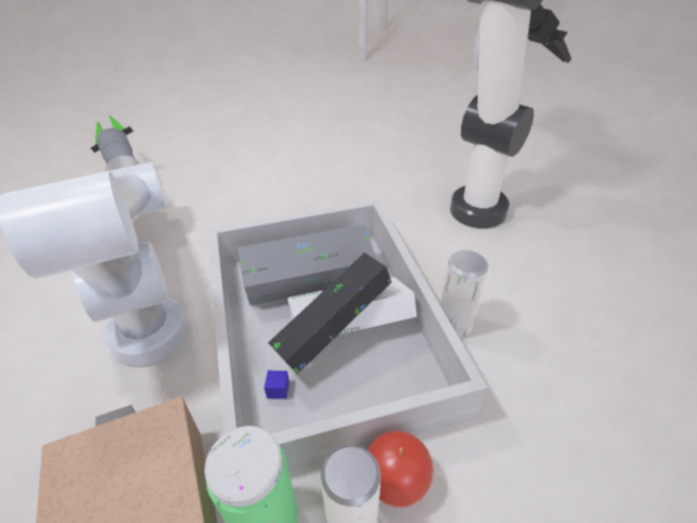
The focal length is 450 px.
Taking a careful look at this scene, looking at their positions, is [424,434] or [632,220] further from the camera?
[632,220]

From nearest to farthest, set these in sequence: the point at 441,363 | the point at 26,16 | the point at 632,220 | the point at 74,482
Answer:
1. the point at 74,482
2. the point at 441,363
3. the point at 632,220
4. the point at 26,16

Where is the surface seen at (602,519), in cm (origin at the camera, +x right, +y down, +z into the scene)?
(27.5, 27.8, 48.6)

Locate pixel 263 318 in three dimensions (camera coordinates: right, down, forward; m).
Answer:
(-0.133, 0.089, 0.700)

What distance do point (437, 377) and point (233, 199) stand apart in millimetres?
570

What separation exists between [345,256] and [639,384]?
44.3 cm

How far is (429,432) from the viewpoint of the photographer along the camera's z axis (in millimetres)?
558

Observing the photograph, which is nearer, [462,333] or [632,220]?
[462,333]

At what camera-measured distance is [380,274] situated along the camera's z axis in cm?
59.6

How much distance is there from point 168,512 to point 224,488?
0.278 feet

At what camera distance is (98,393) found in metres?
0.609

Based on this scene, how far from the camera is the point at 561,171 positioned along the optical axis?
101.0cm

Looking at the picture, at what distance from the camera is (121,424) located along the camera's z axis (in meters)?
0.482

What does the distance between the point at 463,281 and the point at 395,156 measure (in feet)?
1.837

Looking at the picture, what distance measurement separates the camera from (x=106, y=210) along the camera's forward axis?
413 millimetres

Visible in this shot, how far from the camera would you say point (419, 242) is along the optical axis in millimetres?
835

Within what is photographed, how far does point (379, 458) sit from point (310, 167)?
0.719 meters

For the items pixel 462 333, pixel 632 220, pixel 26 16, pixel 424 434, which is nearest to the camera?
pixel 424 434

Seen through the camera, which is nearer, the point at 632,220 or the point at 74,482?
the point at 74,482

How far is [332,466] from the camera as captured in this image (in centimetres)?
39.9

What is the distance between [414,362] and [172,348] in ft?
1.139

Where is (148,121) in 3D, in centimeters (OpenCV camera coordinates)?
(-54.9, -38.4, 123.5)

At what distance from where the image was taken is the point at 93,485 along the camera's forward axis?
1.428ft
